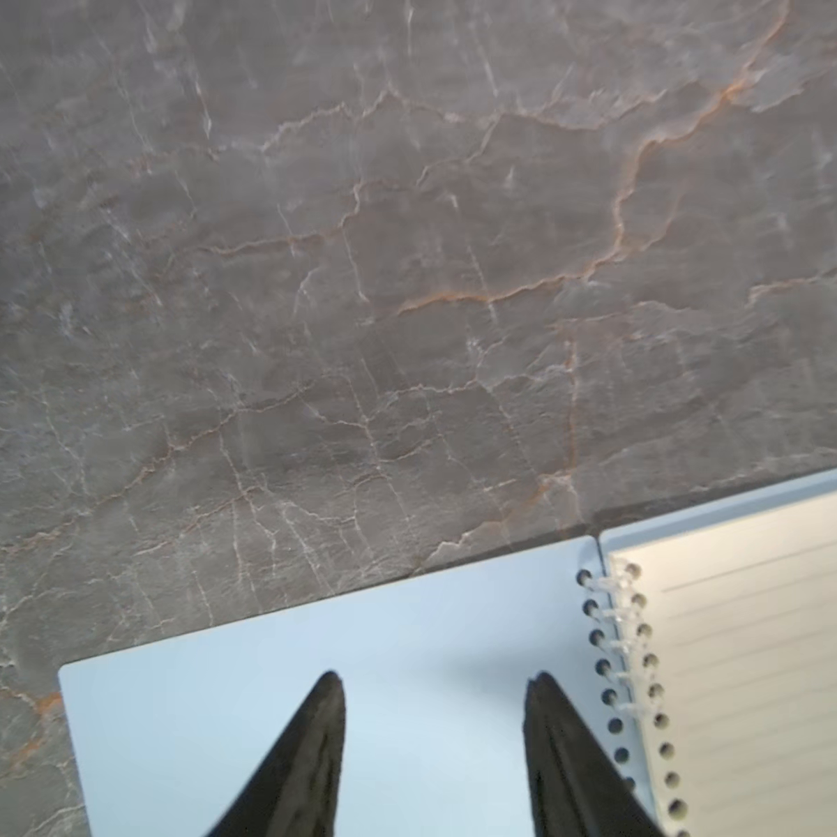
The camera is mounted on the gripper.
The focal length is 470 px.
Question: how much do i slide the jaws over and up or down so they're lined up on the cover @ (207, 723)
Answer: left 7.7 centimeters, down 6.5 centimeters

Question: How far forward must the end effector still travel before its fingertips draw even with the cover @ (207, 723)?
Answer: 3.4 centimeters

